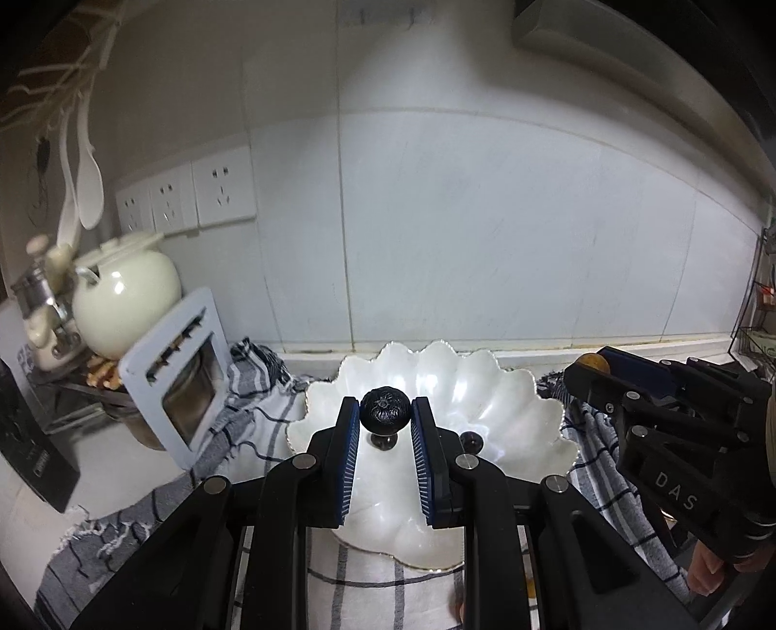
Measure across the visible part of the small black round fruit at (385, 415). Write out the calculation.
Real size ≈ 2.1 cm
Opposite edges: (385, 386), (385, 435)
Apparent size = 435 − 386 = 49 px
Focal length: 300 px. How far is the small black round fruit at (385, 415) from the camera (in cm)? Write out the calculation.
Depth = focal length × real size / apparent size = 300 × 2.1 / 49 = 12.9 cm
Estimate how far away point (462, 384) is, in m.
0.38
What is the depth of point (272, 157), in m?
0.29
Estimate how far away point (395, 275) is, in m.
0.36
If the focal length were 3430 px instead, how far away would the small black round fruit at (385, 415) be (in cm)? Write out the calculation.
Depth = focal length × real size / apparent size = 3430 × 2.1 / 49 = 147.0 cm
